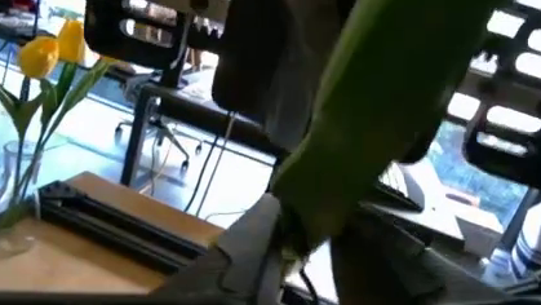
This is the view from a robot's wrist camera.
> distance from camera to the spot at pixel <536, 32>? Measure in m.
The spot at pixel <536, 32> sits 0.139 m from the camera.
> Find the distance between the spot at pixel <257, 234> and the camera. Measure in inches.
The spot at pixel <257, 234> lies at roughly 3.2 in from the camera.
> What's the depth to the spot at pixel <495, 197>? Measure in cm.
The spot at pixel <495, 197> is at a depth of 308.5 cm.
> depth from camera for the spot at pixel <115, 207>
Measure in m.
The estimated depth of the spot at pixel <115, 207> from the camera is 0.706 m.
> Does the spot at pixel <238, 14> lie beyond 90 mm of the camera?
Yep.
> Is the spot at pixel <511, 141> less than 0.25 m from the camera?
Yep.
